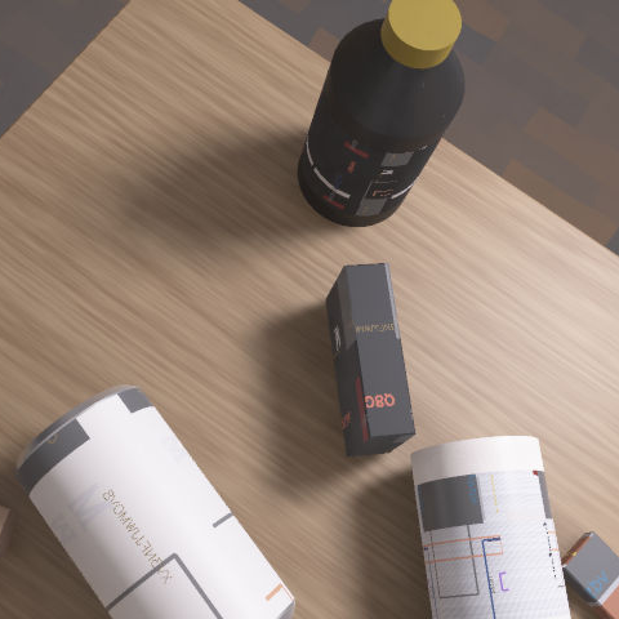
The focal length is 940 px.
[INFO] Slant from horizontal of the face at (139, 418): 43 degrees
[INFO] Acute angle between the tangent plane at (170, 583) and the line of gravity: 78 degrees
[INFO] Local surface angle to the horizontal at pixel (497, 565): 16 degrees
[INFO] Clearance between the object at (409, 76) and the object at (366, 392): 4 cm
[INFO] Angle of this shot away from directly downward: 21 degrees
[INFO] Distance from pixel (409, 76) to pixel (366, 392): 14 cm
